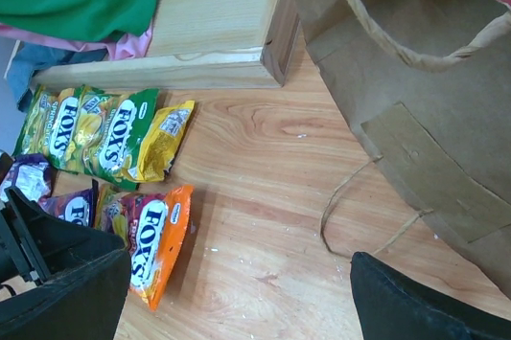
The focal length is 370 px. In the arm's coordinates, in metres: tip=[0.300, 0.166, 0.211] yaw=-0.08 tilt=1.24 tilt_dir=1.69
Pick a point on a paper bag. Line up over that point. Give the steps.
Paper bag: pixel (467, 137)
Going straight down, the gripper lands at: (362, 300)
Gap right in the image ≈ 0.097 m
Gap up in the image ≈ 0.123 m
Image right, in the arm's axes = (cos(yaw), sin(yaw)) = (cos(-0.08), sin(-0.08)) = (0.997, -0.080)
Image up, in the arm's axes = (-sin(yaw), cos(yaw)) = (0.080, 0.997)
Move = gap right * image right + gap up * image up = 0.097 * (0.997, -0.080) + 0.123 * (0.080, 0.997) = (0.107, 0.115) m
Target = tip + move = (0.300, 0.166) + (0.107, 0.115) = (0.407, 0.281) m
Distance to move = sqrt(0.107^2 + 0.115^2) = 0.157 m
Lined up before the move (within 0.02 m)? 0.157 >= 0.02, so no
